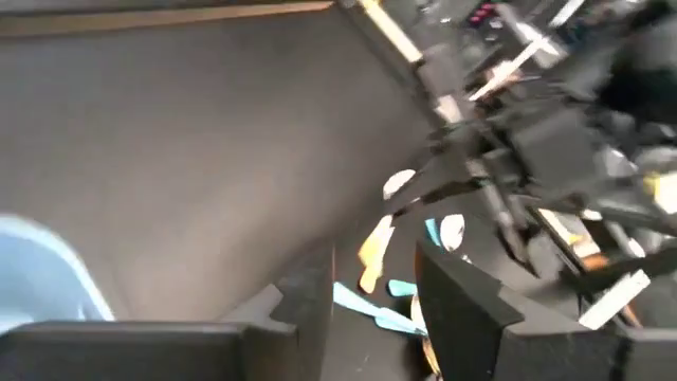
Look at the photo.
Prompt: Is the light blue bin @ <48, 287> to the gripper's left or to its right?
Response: Left, as far as I can tell.

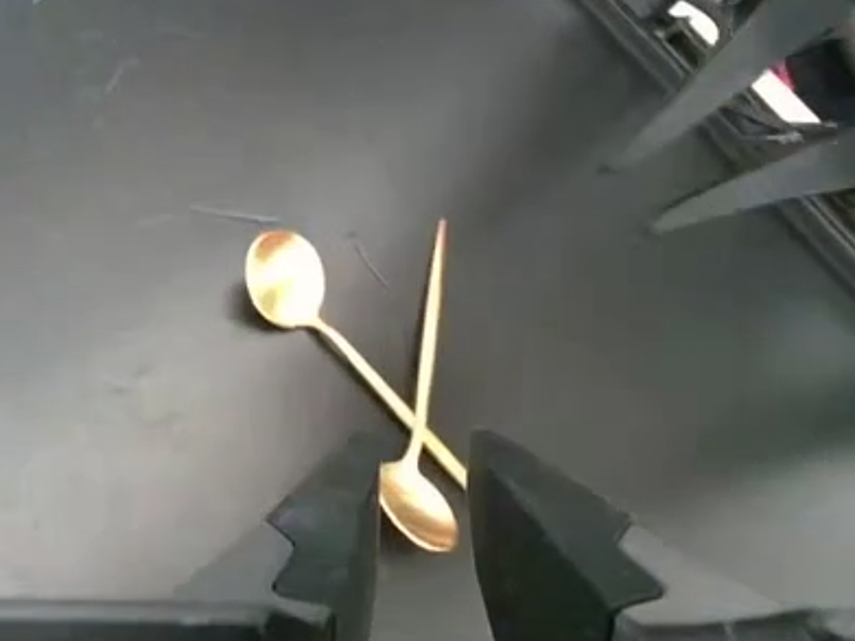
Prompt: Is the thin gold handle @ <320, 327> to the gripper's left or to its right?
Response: Left, as far as I can tell.

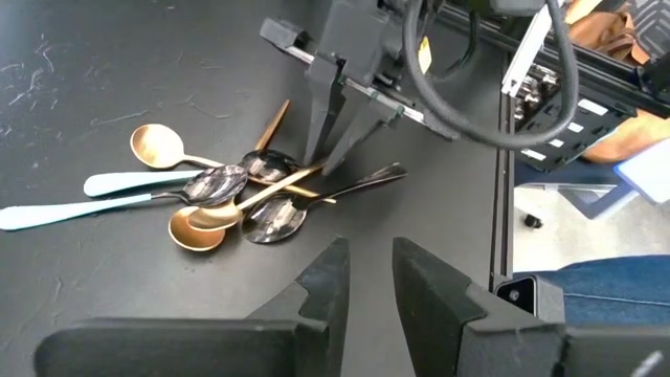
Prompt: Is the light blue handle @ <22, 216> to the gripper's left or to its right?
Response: Left, as far as I can tell.

